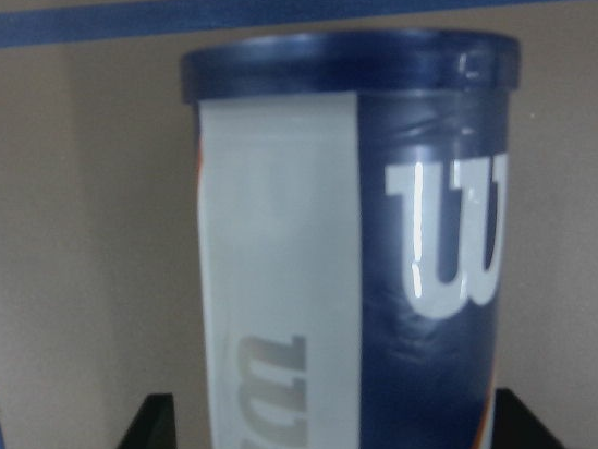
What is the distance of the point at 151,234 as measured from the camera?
0.553 ft

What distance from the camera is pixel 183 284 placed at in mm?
173

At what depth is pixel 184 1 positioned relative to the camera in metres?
0.155

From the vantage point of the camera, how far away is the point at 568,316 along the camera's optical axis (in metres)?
0.190

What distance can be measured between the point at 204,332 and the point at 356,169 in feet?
0.313

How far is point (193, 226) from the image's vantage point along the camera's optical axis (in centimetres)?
16.9

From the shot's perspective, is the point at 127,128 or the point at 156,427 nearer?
the point at 156,427

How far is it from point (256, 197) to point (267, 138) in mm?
13

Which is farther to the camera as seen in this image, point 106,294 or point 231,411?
point 106,294

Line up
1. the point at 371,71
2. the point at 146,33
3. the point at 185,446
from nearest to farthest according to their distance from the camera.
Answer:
the point at 371,71 < the point at 146,33 < the point at 185,446

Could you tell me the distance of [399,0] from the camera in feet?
0.528

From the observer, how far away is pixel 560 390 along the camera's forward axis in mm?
196

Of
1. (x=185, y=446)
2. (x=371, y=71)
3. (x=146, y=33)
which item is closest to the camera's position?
(x=371, y=71)

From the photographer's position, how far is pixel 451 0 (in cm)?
16.3

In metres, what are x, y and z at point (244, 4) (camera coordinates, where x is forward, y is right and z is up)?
(0.157, -0.017, 0.068)

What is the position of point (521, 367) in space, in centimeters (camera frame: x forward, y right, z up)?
(19.3, 8.4, -5.4)

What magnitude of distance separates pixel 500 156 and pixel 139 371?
13.7 cm

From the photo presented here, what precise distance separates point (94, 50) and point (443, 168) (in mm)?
112

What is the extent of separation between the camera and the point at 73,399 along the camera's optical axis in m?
0.177

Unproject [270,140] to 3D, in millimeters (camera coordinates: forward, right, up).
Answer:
(112, -6, 19)

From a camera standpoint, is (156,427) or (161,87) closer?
(156,427)

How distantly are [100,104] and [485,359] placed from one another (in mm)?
136
